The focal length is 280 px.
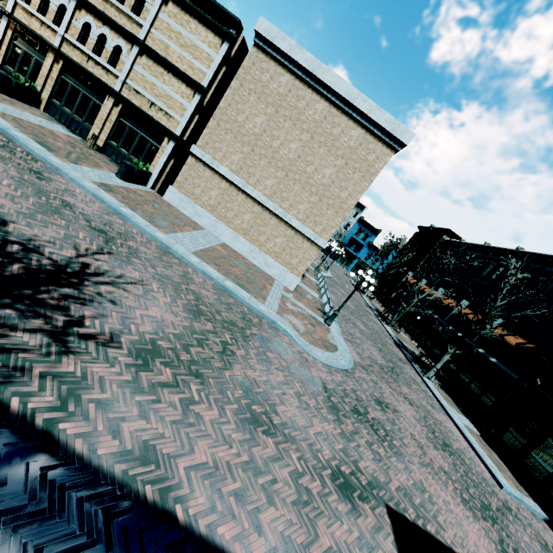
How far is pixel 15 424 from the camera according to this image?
3357 millimetres

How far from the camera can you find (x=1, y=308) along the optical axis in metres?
4.49

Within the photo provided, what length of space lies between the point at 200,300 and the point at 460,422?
51.8ft

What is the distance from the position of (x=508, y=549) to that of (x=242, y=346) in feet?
30.5

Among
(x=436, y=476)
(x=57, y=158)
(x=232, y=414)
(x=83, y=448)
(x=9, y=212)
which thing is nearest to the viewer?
(x=83, y=448)

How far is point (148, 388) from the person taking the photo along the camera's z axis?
493 centimetres

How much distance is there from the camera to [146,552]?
312 centimetres

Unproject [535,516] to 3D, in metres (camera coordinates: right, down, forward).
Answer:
(10.19, 9.44, 10.88)

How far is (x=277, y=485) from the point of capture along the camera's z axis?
489cm

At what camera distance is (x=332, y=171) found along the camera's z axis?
15055 millimetres

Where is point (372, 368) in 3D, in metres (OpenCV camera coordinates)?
(4.87, 4.65, 13.97)

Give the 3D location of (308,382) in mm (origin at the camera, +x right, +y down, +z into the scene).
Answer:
(1021, 3335, 8711)

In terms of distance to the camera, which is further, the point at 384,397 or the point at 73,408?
the point at 384,397

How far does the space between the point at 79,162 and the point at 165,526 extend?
14.4m

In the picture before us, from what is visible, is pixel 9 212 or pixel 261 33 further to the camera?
pixel 261 33

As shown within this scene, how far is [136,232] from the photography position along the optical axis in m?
10.2

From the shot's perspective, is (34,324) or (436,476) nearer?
(34,324)

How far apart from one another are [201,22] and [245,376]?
683 inches

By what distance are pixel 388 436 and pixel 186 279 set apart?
8.42 m

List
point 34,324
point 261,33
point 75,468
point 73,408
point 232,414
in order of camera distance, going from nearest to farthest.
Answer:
point 75,468 < point 73,408 < point 34,324 < point 232,414 < point 261,33

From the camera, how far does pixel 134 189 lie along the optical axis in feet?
46.3

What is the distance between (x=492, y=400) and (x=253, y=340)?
864 inches

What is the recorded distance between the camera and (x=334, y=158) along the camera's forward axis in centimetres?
1491
